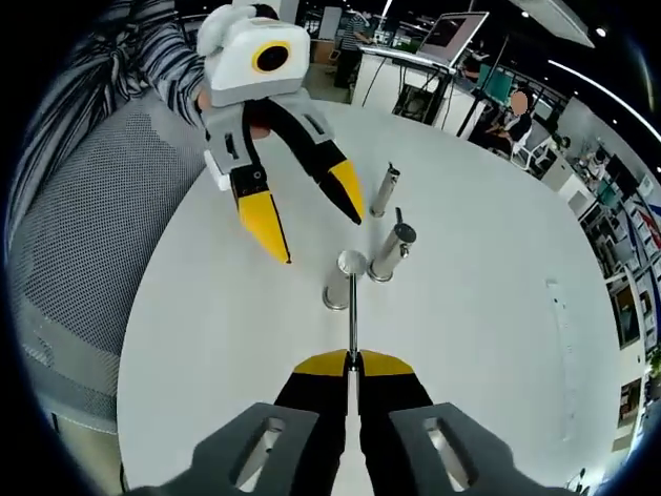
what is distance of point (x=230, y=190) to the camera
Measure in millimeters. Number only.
250
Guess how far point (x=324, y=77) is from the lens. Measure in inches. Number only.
120.7
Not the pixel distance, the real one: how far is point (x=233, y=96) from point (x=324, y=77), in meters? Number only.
4.136
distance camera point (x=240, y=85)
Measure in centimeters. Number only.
11.2
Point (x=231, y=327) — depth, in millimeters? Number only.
164
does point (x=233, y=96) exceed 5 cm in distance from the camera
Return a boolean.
True
